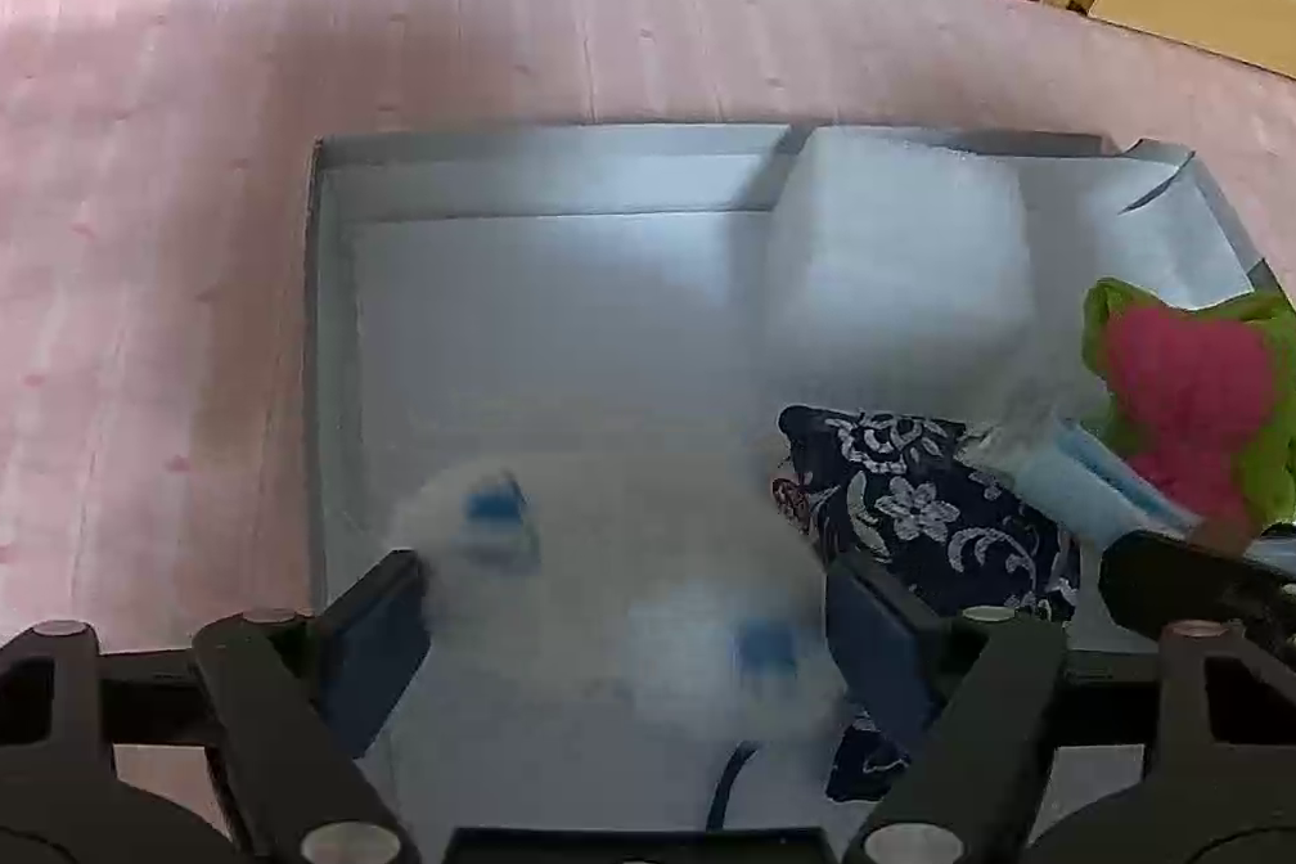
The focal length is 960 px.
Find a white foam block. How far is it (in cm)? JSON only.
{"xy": [898, 255], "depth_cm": 22.5}
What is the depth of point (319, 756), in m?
0.07
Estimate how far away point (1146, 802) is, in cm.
5.9
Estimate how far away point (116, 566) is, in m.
0.19
